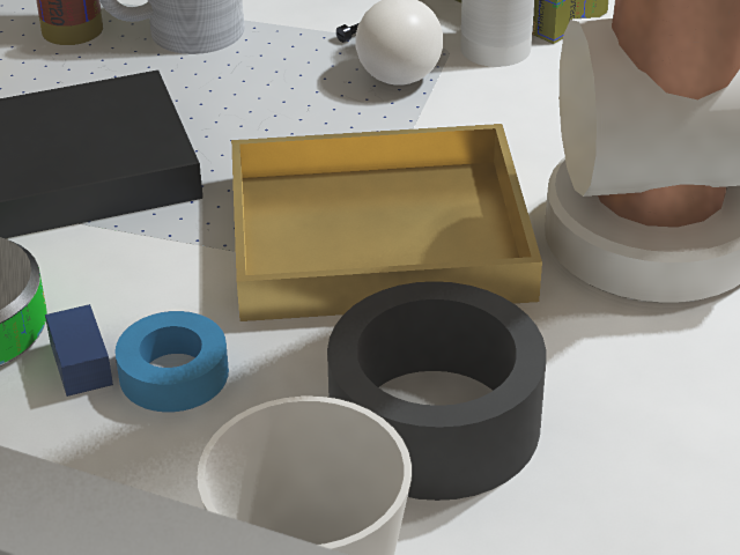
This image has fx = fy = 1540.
Question: I'd like the distance from the camera to the tray at (377, 217). In m, please. Number only.
Answer: 0.892

Question: I'm checking: the ball at (399, 41) further than 0.4 m from the camera? True or false?
Answer: True.

Question: Which is at a greater distance from the camera, pixel (21, 296) or pixel (412, 170)?
Answer: pixel (412, 170)

Question: Can you tell if pixel (690, 112) is closer to the camera than the box at (44, 160)? True or false?
Answer: True.

Question: If you measured from the camera, would pixel (474, 30) or pixel (578, 372) be closer?
Answer: pixel (578, 372)

Question: Depth estimate for pixel (1, 105), please. In m, please. Number only.
Answer: 0.946

Question: please estimate depth for pixel (323, 209)
In m, please. Number only.
Answer: 0.899

Question: what is distance between pixel (21, 296) and the tray at (377, 217)
In m, please. Number only.
Answer: 0.215

